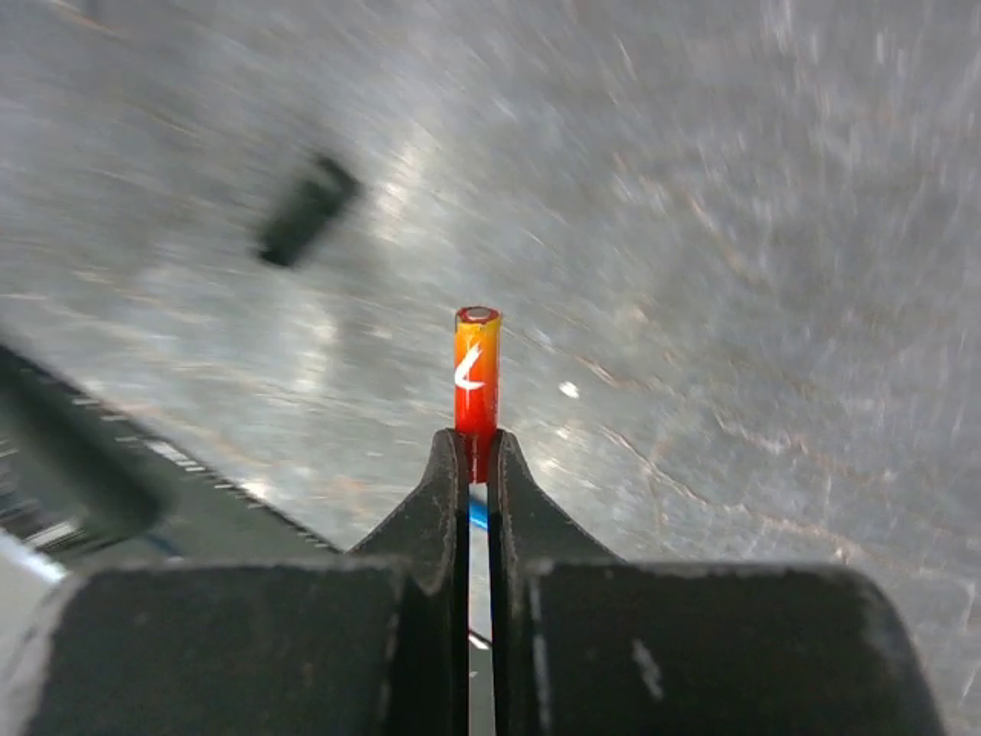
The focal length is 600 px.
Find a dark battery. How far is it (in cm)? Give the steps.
Pixel: (325, 187)
Edges: (266, 260), (341, 167)
Span in pixels = sqrt((341 - 266)^2 + (260 - 167)^2) = 119 px
Real span: about 6.1 cm
Depth = focal length * real span / span in pixels = 600 * 6.1 / 119 = 30.8 cm
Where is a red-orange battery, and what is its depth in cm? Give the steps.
Pixel: (479, 322)
Edges: (474, 482), (478, 307)
Span in pixels = sqrt((478 - 474)^2 + (482 - 307)^2) = 175 px
Real span: about 4.0 cm
Depth = focal length * real span / span in pixels = 600 * 4.0 / 175 = 13.7 cm
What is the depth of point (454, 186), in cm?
28.2
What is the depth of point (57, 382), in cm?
34.3
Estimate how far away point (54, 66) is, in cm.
29.7
